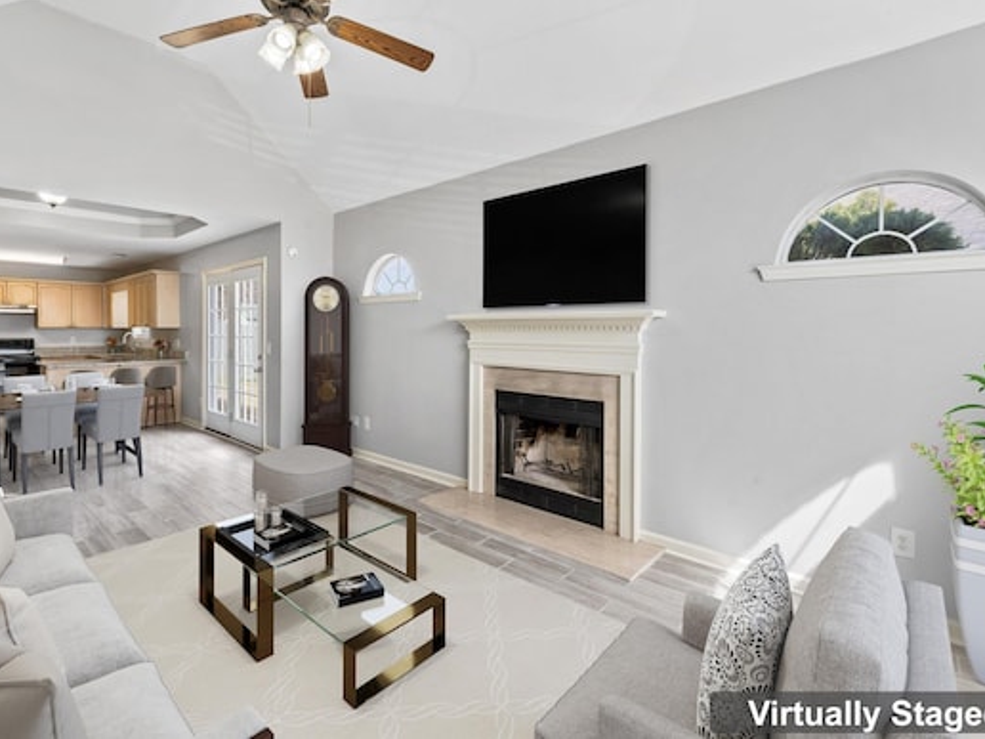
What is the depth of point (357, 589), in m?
2.143
